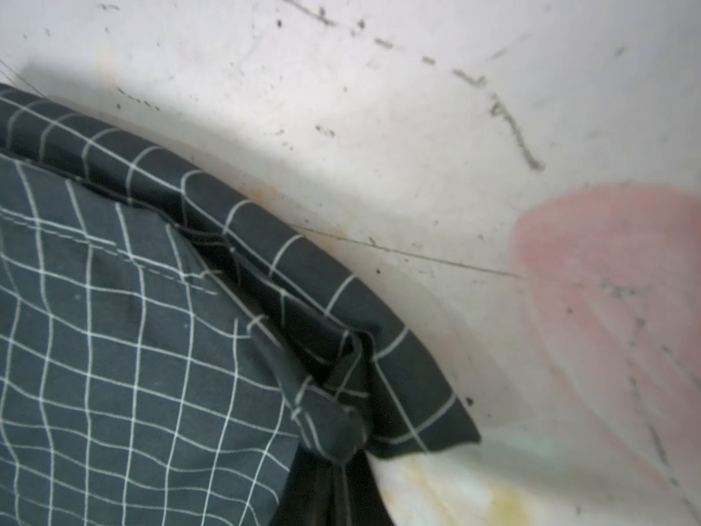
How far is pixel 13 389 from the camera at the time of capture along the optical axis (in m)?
0.125

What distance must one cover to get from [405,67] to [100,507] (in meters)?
0.224

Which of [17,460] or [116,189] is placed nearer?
[116,189]

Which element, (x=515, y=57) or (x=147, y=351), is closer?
(x=515, y=57)

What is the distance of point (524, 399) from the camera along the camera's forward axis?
85mm

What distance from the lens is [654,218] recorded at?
0.068 meters

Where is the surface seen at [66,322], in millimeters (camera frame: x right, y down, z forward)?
(-117, 23, 112)

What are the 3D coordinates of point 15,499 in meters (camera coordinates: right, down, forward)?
(-0.184, 0.121, 0.147)

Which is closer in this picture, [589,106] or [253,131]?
[589,106]

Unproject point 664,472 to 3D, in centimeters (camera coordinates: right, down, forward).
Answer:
(7.6, 4.7, 7.9)

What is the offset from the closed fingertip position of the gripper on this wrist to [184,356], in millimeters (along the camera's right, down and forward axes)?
(-55, -16, 11)

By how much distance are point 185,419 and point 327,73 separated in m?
0.128

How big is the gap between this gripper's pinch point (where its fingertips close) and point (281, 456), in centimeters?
2.8

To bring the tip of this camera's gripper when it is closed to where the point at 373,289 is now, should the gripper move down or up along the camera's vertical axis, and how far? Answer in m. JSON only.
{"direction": "up", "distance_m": 0.042}

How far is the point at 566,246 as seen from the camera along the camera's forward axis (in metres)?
0.073

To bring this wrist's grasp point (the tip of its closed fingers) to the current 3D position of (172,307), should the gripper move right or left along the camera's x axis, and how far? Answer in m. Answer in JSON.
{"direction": "left", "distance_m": 0.056}

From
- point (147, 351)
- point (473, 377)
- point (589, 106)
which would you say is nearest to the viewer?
point (589, 106)

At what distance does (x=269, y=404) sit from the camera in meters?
0.103

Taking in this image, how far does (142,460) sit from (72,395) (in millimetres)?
41

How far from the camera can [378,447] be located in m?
0.093

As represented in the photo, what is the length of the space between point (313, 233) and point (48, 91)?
0.428 ft

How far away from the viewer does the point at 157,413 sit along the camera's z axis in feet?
0.383

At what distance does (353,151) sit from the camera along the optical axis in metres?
0.082

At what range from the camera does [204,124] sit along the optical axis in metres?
0.094

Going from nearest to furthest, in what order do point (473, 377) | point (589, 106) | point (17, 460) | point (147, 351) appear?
point (589, 106) < point (473, 377) < point (147, 351) < point (17, 460)

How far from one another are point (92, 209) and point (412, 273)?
107 millimetres
